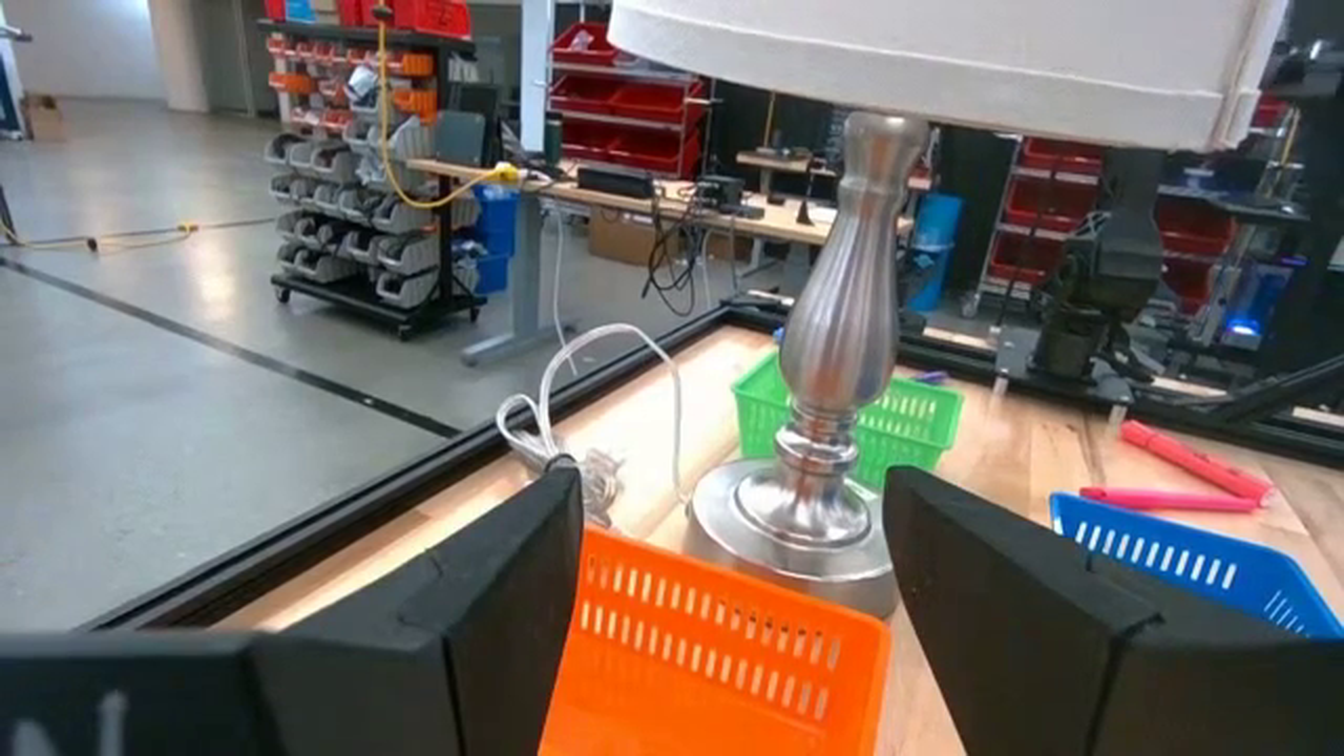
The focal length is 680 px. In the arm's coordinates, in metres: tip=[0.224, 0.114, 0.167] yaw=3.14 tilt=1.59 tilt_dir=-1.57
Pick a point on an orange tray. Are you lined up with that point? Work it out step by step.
Orange tray: at (717, 664)
Where the gripper would land if it went straight down: below the image
Gap right in the image ≈ 0.023 m
Gap up in the image ≈ 0.143 m
Image right, in the arm's axes = (cos(yaw), sin(yaw)) = (cos(3.14), sin(3.14)) = (-1.000, 0.002)
Image up, in the arm's axes = (-sin(yaw), cos(yaw)) = (-0.002, -1.000)
Move = gap right * image right + gap up * image up = 0.023 * (-1.000, 0.002) + 0.143 * (-0.002, -1.000) = (-0.023, -0.143) m
New position = tip + move = (0.224, 0.114) + (-0.023, -0.143) = (0.201, -0.029) m
Length of the move = sqrt((-0.023)^2 + (-0.143)^2) = 0.145 m
Lined up (within 0.02 m)? 0.145 >= 0.02, so no
